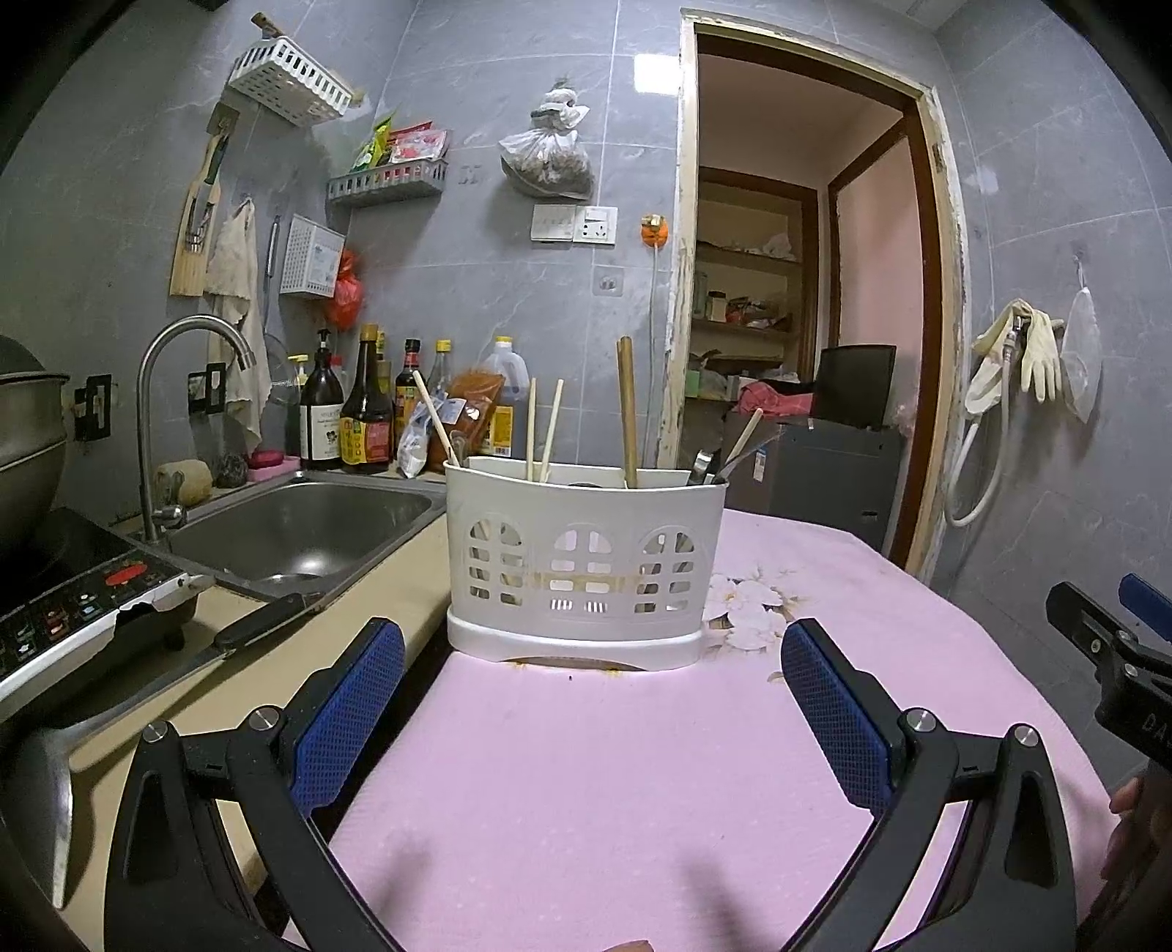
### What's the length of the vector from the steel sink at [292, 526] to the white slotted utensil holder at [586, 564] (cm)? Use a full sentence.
The Euclidean distance from the steel sink at [292, 526] to the white slotted utensil holder at [586, 564] measures 61.3cm.

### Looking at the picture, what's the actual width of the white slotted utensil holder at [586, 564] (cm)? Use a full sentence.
The real width of the white slotted utensil holder at [586, 564] is roughly 17.3cm.

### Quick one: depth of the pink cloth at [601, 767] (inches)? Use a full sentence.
The camera is separated from the pink cloth at [601, 767] by 7.8in.

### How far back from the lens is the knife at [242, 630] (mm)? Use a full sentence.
The distance from the camera to the knife at [242, 630] is 218mm.

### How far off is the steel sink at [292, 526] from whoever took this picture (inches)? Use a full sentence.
From the viewpoint of this photo, the steel sink at [292, 526] is 25.0in away.

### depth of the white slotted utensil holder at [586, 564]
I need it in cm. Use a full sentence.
The estimated depth of the white slotted utensil holder at [586, 564] from the camera is 27.0cm.

